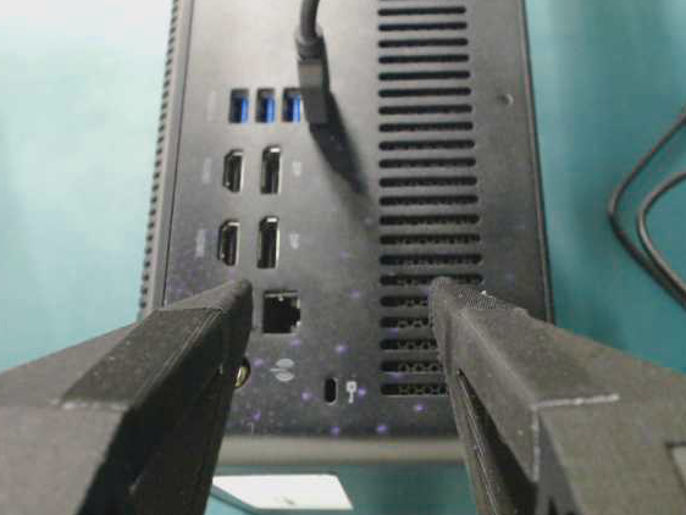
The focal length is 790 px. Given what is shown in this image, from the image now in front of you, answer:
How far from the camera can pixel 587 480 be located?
0.071 m

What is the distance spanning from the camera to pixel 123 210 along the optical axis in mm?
450

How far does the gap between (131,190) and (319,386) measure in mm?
275

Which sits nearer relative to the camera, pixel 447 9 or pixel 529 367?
pixel 529 367

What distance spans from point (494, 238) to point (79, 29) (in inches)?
14.33

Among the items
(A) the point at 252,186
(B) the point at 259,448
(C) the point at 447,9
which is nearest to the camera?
(B) the point at 259,448

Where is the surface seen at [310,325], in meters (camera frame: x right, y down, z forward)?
(-0.009, 0.019, 0.222)

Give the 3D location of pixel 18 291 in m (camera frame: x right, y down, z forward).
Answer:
(-0.178, 0.018, 0.437)

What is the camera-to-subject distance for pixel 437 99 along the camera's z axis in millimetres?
249

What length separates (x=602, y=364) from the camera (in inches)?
3.70

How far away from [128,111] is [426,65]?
0.267 meters

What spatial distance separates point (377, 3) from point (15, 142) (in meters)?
0.290

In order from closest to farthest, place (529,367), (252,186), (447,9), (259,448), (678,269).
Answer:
(529,367) → (259,448) → (252,186) → (447,9) → (678,269)

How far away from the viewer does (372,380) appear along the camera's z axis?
214 mm

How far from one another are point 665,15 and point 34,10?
0.390 metres

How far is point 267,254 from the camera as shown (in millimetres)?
237

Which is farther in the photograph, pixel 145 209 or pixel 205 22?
pixel 145 209

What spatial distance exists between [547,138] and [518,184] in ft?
0.770

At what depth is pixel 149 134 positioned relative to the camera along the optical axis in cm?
46.6

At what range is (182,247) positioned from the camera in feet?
0.767

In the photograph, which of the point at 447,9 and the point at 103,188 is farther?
the point at 103,188

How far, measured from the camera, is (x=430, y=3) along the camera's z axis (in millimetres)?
264

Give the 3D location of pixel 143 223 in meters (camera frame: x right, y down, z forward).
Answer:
(-0.112, -0.019, 0.447)
